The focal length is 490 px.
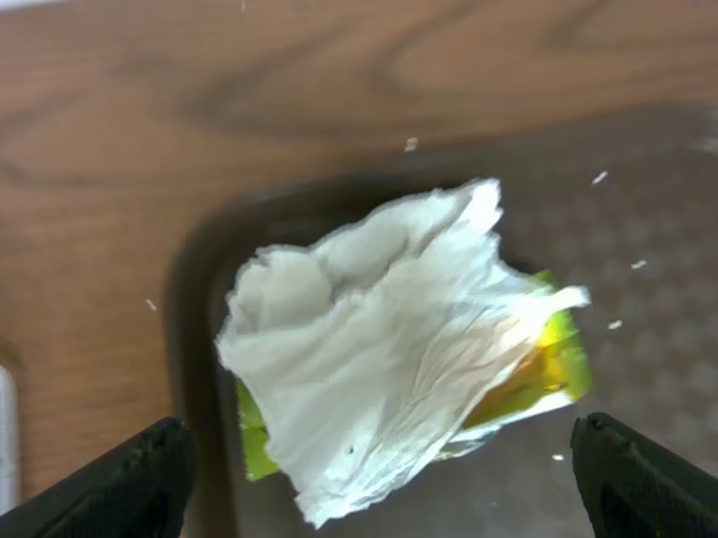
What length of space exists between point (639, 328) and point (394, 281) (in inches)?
4.46

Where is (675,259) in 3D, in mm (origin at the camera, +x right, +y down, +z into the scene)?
(147, -5, 218)

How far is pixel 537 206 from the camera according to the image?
228 mm

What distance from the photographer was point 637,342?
0.204 meters

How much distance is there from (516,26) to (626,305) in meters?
0.170

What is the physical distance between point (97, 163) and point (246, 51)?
9.8cm

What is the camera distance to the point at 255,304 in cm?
19.0

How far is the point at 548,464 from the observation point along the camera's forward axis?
18.7 centimetres

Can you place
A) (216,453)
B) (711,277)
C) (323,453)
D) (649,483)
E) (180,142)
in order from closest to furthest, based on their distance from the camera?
(649,483) → (323,453) → (216,453) → (711,277) → (180,142)

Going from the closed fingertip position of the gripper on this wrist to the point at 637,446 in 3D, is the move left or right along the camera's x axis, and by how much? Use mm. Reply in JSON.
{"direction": "right", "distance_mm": 40}

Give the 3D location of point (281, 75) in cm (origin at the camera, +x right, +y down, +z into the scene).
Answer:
(-4.1, -10.4, 26.2)

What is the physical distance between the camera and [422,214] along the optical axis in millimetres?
204

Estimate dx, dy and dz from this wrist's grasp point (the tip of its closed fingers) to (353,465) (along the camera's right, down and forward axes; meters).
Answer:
(-0.005, 0.034, 0.073)

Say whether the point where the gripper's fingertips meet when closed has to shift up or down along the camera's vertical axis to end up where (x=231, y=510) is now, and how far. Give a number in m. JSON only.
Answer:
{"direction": "down", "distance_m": 0.057}

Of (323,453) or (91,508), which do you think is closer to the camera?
(91,508)

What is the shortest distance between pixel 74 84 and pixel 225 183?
0.105m

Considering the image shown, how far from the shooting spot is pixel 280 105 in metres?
0.255

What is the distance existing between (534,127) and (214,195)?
16.4 cm

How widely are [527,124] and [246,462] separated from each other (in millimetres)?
206

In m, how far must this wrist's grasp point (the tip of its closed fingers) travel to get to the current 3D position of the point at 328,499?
0.081

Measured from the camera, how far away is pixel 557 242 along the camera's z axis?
221mm

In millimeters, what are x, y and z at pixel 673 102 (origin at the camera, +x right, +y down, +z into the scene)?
(169, -90, 251)

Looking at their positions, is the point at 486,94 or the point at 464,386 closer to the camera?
the point at 464,386

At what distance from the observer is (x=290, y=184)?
23.5 centimetres

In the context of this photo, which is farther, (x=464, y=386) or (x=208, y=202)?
(x=208, y=202)

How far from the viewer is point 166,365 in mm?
206

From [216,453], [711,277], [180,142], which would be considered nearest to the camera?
[216,453]
